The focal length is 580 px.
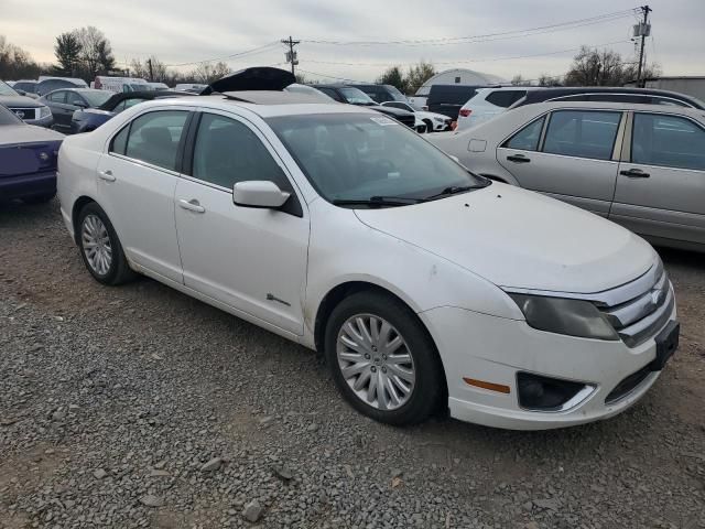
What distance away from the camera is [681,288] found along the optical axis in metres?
4.92

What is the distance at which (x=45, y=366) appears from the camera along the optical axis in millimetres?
3547

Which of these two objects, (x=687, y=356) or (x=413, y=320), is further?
(x=687, y=356)

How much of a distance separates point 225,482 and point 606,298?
1865 mm

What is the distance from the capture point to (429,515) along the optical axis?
2.42 metres

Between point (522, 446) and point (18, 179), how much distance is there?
5.99 metres

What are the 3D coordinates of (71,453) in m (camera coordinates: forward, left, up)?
(2.76, 1.33, -0.89)

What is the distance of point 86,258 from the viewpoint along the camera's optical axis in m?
4.88

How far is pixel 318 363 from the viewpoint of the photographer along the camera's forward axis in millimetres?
3639

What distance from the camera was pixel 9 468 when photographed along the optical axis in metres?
2.65

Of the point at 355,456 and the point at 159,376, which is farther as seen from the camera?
the point at 159,376

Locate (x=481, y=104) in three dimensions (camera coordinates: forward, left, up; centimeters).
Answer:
(1323, -294, 365)

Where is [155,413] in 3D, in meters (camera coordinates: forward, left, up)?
(3.08, 1.04, -0.79)

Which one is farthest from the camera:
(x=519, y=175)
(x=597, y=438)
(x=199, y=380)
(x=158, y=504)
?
(x=519, y=175)

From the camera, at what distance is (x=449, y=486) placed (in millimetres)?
2584

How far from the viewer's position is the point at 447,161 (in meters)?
4.09

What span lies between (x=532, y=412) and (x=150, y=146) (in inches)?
124

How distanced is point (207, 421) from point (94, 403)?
664mm

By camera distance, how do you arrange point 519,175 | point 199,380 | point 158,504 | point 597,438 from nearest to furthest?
point 158,504 → point 597,438 → point 199,380 → point 519,175

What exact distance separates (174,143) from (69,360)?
1564mm

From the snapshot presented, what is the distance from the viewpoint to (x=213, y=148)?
376cm

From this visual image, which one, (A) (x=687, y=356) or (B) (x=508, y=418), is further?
(A) (x=687, y=356)

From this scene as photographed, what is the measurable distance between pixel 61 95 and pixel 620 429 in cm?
1588
